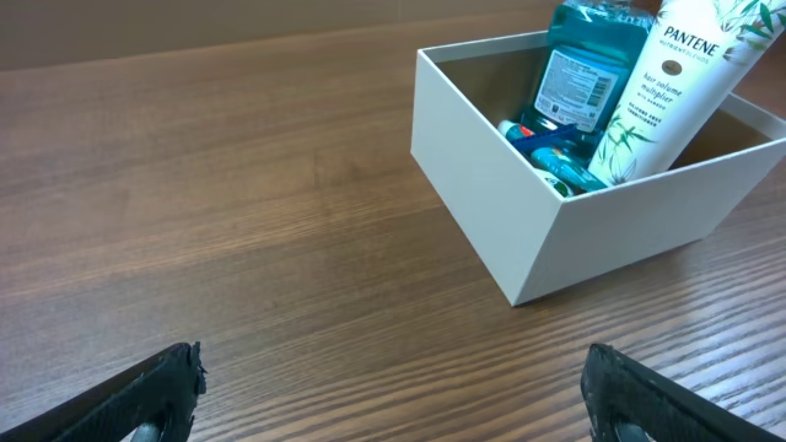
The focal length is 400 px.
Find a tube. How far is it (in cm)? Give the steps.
Location: (710, 34)
Edge pixels: (643, 49), (715, 109)
Size in pixels = √((715 − 643)² + (109 − 49)²) = 94 px
True size ≈ 5.8 cm
Distance = focal length × true size / size in pixels = 400 × 5.8 / 94 = 24.7 cm
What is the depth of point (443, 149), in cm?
31.6
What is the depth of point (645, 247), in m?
0.288
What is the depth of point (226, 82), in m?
0.477
